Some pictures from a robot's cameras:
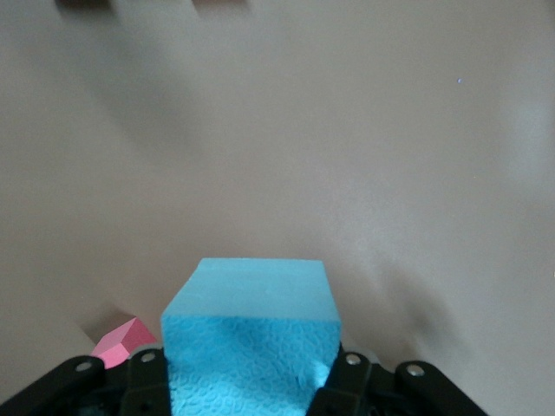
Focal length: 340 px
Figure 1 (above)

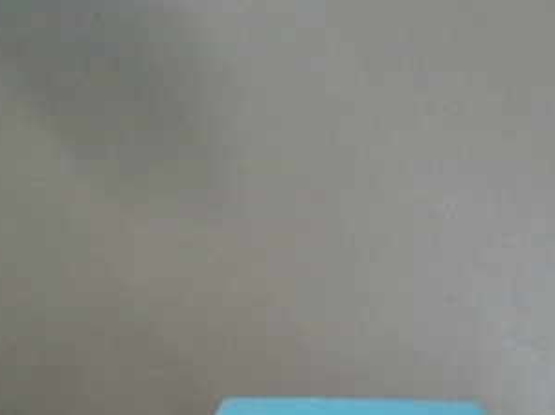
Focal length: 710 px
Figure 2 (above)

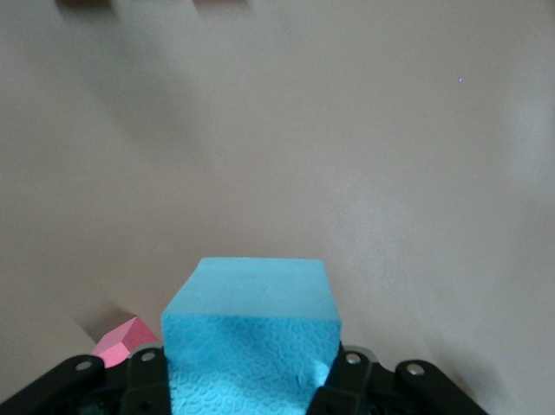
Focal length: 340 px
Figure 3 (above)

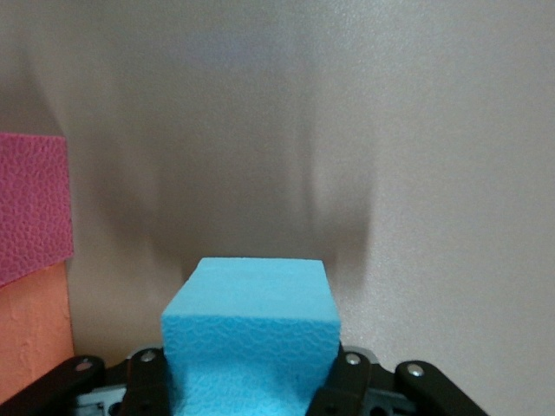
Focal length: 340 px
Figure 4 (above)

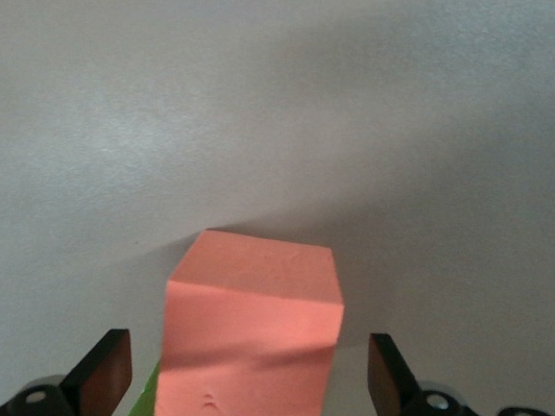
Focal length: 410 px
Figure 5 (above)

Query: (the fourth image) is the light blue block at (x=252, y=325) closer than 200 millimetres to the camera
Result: yes
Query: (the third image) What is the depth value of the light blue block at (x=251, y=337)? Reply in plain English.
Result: 105 millimetres.
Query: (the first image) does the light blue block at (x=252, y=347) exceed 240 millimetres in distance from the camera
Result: no
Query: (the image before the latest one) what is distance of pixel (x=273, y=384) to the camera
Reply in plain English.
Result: I'd estimate 113 millimetres.
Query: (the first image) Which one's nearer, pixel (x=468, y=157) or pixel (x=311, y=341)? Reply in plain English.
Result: Pixel (x=311, y=341) is the nearer one.
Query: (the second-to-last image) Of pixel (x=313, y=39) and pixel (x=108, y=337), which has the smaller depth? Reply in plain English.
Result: Pixel (x=313, y=39) is in front.
